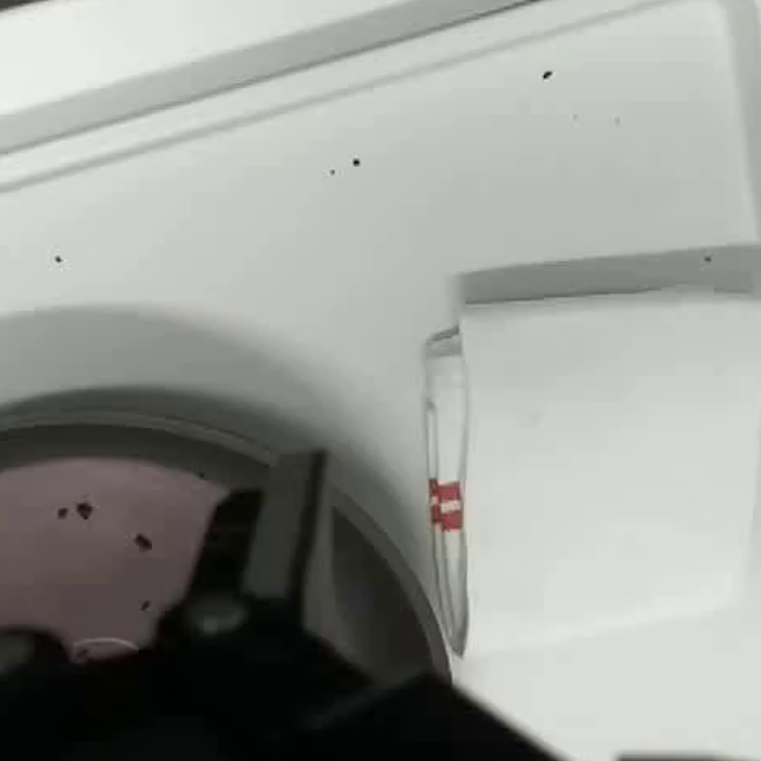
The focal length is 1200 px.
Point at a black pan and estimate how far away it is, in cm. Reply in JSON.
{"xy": [23, 523], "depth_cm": 52.0}
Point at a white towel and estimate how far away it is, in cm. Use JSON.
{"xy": [603, 389], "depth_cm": 53.8}
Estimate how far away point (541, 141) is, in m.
0.511
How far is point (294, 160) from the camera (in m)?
0.494
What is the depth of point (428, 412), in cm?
54.1
